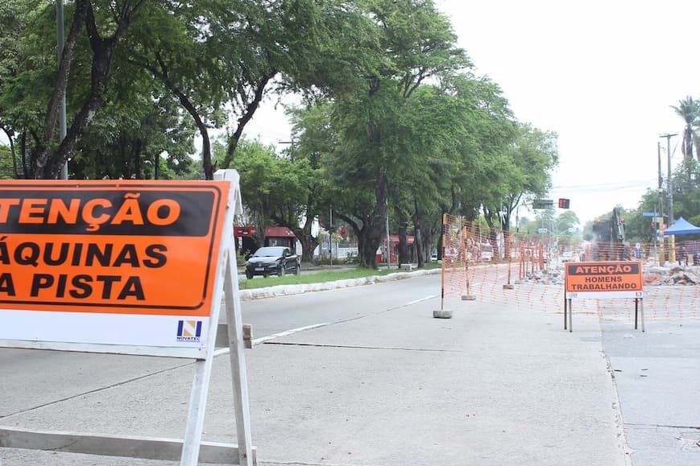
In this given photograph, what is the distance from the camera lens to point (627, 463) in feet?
17.5

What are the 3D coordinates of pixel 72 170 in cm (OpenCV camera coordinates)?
(-1194, -271, 3303)

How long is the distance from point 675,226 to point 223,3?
41.7 metres

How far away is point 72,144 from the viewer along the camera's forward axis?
1480 cm

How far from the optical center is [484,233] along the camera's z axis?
2769 inches

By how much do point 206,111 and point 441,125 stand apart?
41.9 ft

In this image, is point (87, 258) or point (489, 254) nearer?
point (87, 258)

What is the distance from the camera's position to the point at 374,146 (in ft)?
125

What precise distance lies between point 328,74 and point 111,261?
21.1 m

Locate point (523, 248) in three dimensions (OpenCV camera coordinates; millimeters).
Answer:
(7634, 669, 34170)

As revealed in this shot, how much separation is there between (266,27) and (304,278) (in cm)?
1194

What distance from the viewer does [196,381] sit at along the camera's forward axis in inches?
127

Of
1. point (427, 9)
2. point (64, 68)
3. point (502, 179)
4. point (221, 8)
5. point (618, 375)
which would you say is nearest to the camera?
point (618, 375)

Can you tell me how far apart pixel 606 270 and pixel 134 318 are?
12.6 meters

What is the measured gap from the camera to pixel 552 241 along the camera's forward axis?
66.7 m

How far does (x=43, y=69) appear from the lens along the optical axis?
63.6 feet

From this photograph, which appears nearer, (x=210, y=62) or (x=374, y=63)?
(x=210, y=62)

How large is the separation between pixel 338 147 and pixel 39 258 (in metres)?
38.6

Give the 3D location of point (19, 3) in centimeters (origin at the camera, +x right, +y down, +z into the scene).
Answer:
(-1250, -869, 2884)

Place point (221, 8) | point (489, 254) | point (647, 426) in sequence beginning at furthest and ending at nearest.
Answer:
point (489, 254), point (221, 8), point (647, 426)

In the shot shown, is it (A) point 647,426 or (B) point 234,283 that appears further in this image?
(A) point 647,426

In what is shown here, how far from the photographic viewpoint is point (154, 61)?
20987mm

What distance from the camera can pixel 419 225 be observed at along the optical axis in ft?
182
